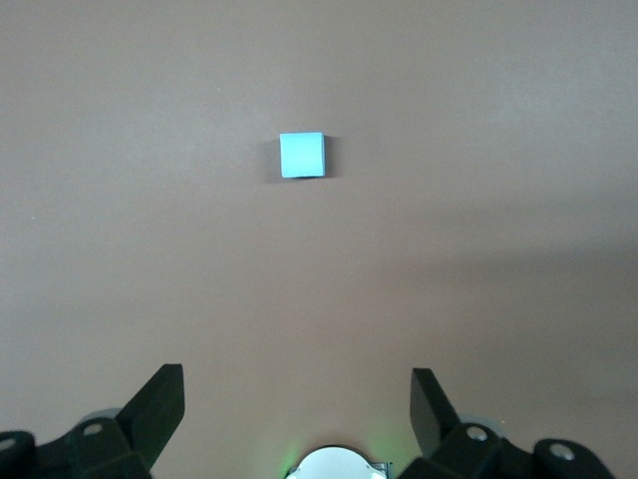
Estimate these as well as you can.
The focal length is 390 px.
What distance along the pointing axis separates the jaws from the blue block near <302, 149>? Approximately 396 millimetres.
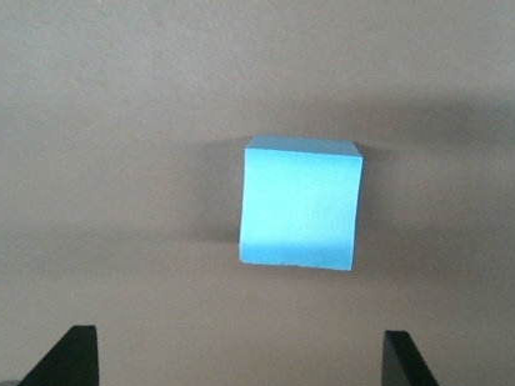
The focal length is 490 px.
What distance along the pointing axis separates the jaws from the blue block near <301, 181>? Approximately 85 millimetres.
